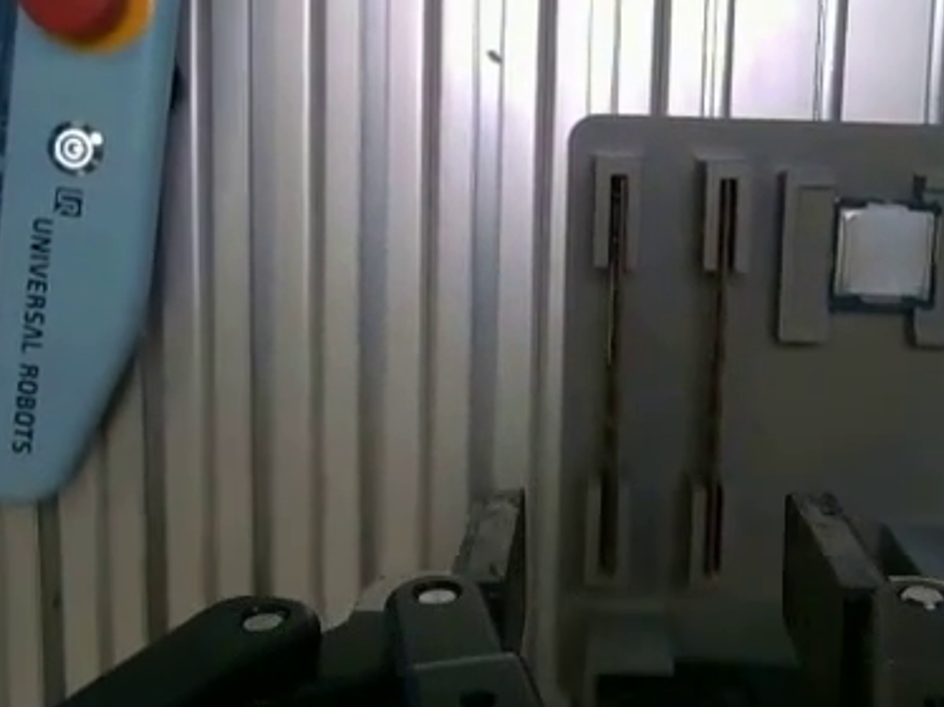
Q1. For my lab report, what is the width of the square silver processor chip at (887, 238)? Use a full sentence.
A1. A gripper closing on the square silver processor chip at (887, 238) needs an opening of about 3.3 cm.

